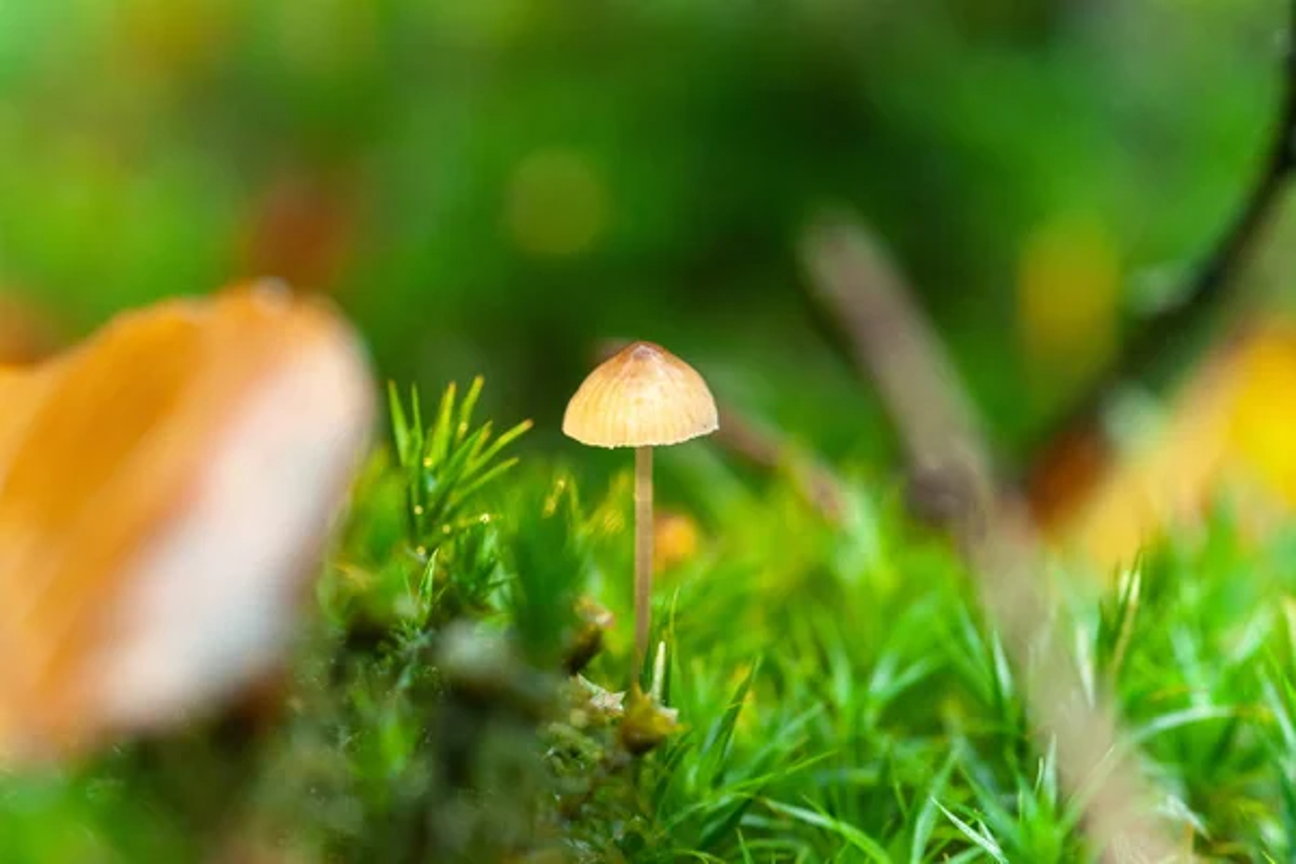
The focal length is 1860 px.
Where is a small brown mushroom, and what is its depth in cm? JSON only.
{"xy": [644, 424], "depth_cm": 22.3}
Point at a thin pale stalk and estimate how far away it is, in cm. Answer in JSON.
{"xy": [642, 554], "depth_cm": 23.0}
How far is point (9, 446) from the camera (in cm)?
22.8
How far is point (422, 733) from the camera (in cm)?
20.8
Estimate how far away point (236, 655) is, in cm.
18.4
